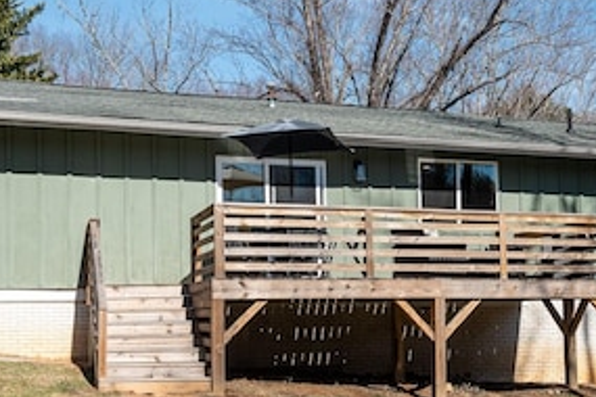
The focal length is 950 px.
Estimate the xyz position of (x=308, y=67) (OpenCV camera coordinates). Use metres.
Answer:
(0.33, -3.92, 28.52)

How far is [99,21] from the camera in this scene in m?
30.9

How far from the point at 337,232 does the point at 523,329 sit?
136 inches

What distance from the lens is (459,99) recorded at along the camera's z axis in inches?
1098

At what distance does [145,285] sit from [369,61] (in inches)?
667

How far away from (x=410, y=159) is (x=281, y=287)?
156 inches

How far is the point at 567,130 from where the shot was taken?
16100mm

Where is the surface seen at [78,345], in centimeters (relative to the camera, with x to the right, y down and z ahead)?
(-282, 191, 1242)

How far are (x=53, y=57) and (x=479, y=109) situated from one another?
16667 millimetres

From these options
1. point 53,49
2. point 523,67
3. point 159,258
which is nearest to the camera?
point 159,258

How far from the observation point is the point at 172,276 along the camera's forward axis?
1287 cm

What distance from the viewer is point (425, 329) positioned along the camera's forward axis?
11339 millimetres

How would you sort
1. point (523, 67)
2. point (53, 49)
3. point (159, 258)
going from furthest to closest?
point (53, 49) > point (523, 67) > point (159, 258)

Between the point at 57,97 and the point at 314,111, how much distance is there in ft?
13.3

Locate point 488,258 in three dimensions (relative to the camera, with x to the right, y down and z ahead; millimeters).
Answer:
(2417, 756, 11847)

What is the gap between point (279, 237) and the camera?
11063 mm

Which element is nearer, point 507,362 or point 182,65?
point 507,362

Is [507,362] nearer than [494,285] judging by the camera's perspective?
No

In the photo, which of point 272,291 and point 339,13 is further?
point 339,13

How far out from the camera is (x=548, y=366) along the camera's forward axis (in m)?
14.3

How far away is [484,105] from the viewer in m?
28.4

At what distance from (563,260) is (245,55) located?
60.6ft

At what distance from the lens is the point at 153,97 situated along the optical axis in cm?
1532
